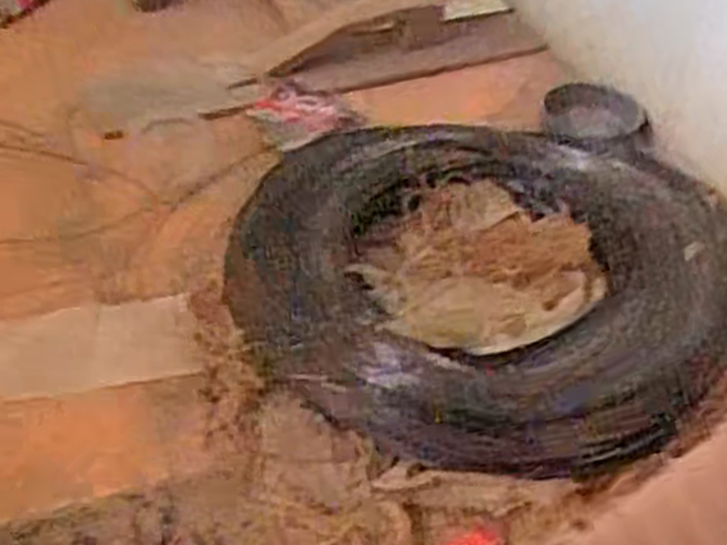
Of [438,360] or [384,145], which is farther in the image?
[384,145]

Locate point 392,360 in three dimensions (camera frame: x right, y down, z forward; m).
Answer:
(0.019, 0.057, 0.626)

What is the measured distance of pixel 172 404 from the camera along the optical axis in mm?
643

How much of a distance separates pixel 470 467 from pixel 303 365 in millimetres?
130

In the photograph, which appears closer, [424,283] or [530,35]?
[424,283]

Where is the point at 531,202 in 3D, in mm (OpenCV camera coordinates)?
(134, -55, 761)

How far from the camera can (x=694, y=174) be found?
33.32 inches

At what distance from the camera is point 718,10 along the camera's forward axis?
76.1 cm

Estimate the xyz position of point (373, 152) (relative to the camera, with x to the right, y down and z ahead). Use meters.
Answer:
(0.008, -0.098, 0.783)

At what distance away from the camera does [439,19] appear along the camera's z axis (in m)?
1.016

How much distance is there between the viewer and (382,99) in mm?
942

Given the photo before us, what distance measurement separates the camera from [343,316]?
0.667 meters

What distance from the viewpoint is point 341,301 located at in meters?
0.678

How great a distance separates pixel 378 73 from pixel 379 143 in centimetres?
18.9

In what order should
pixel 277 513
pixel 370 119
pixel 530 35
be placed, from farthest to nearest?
pixel 530 35
pixel 370 119
pixel 277 513

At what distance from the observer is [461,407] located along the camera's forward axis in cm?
61.0

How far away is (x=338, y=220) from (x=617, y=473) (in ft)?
0.932

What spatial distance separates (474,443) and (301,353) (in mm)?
132

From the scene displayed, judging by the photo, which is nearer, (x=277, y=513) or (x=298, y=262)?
(x=277, y=513)

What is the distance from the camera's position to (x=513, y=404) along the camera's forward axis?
608 mm

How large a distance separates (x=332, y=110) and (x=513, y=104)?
20.6 cm

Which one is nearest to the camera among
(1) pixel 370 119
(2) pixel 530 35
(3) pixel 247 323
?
(3) pixel 247 323

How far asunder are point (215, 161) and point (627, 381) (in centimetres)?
40.8
